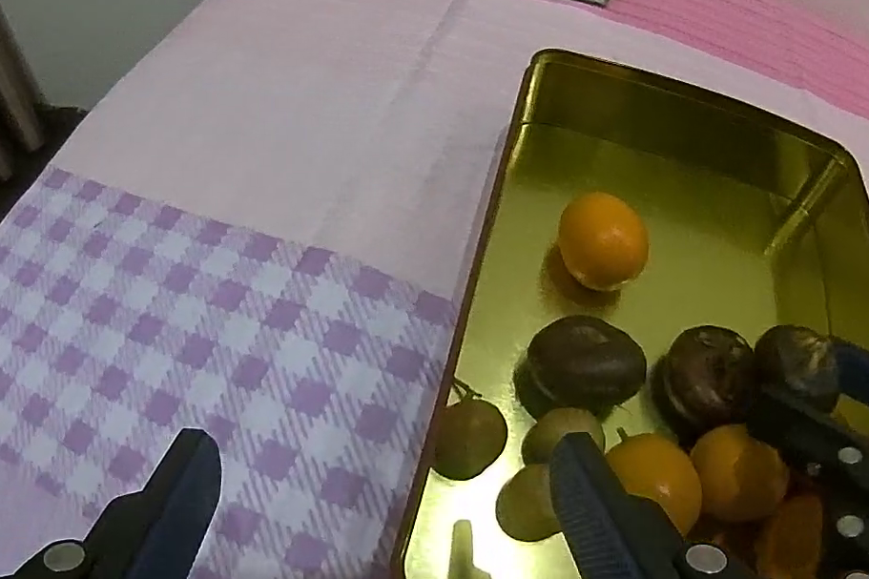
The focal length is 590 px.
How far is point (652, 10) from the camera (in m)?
0.35
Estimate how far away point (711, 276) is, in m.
0.23
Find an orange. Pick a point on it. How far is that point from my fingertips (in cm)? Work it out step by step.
Where the fingertips would meet: pixel (381, 437), depth ≈ 13.1 cm
Orange: pixel (605, 243), depth ≈ 21.0 cm
Ahead = object depth - fingertip depth = 21.0 - 13.1 = 7.9 cm
Right of the fingertips ≈ 8.4 cm
Down from the fingertips ≈ -5.0 cm
Distance = sqrt(ahead^2 + right^2 + down^2) = sqrt(7.9^2 + 8.4^2 + (-5.0)^2) = 12.6 cm
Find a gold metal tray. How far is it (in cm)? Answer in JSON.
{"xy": [758, 217], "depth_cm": 25.1}
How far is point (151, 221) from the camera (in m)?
0.25
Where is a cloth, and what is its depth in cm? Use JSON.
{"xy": [329, 110], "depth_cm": 29.0}
